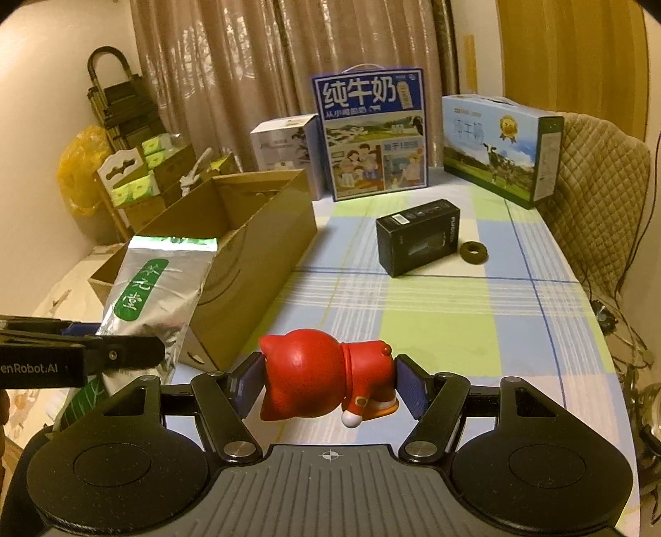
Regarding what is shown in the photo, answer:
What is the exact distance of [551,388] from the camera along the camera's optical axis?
26.3cm

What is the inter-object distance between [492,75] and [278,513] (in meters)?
0.98

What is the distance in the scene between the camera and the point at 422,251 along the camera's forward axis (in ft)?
1.45

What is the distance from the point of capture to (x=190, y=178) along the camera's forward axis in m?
1.22

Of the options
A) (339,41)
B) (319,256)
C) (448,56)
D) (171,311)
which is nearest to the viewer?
(171,311)

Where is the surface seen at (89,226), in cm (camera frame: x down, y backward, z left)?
(-34.6, -139.3, 143.0)

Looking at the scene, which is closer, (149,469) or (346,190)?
(149,469)

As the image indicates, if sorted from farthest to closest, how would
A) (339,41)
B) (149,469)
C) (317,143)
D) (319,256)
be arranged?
(339,41) → (317,143) → (319,256) → (149,469)

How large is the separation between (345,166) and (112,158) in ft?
4.59

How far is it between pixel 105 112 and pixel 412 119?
1.82 m

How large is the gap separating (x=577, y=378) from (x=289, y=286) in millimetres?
422

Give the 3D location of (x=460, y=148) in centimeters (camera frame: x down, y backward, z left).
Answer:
(-33.0, -64.6, -31.2)

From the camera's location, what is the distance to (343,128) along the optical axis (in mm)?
567

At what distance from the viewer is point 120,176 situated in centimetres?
128.5

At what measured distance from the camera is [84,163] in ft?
3.64

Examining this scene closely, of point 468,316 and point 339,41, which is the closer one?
point 468,316

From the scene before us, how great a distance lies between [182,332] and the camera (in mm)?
185

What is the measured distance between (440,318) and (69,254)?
1.88 m

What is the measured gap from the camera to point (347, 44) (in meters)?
1.22

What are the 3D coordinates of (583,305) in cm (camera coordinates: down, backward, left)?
(2.9, -33.6, -36.7)

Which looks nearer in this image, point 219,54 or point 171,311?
point 171,311

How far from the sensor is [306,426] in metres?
0.29

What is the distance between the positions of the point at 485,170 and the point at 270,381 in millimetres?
679
